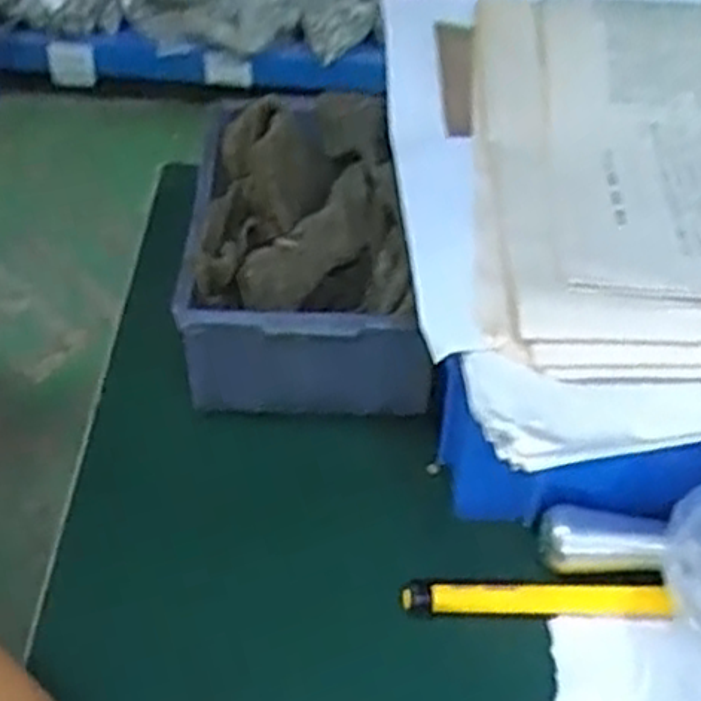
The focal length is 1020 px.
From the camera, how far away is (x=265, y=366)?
357 mm

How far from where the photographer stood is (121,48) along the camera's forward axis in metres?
2.11

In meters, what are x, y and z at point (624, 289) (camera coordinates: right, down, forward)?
(0.072, -0.016, 0.272)

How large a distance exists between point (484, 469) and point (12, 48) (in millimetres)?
2144

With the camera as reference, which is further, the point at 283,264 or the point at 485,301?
the point at 283,264

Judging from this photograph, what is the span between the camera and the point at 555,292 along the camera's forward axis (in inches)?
10.62

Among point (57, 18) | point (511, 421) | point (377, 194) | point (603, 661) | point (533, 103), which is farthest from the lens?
point (57, 18)

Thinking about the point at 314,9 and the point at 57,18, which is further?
the point at 57,18

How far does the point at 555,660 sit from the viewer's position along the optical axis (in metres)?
0.31

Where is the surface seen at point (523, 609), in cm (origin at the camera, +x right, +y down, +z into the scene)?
(5.5, 8.3, 32.4)

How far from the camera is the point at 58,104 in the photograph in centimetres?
220.5

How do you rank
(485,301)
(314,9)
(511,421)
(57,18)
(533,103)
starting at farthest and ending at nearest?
(57,18)
(314,9)
(533,103)
(485,301)
(511,421)

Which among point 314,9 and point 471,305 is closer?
point 471,305

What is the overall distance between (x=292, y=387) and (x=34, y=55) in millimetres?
2038

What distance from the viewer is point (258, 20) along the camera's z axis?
1.70 meters

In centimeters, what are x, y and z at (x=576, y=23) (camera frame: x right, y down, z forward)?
(8.1, -11.7, 37.4)

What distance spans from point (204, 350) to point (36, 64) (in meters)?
2.07

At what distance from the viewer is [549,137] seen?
334 mm

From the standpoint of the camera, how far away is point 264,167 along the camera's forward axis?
390mm

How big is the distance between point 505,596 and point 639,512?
0.05m

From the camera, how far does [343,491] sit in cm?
37.7

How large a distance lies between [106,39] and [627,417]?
6.653 ft

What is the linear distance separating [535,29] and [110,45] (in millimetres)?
1887
